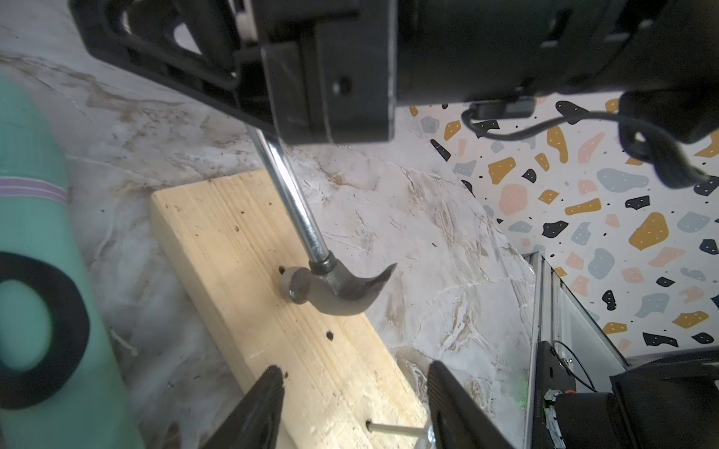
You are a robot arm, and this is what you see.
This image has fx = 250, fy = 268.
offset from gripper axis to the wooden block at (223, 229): Left by 77mm, up by 23mm
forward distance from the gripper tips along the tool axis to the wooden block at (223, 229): 71mm
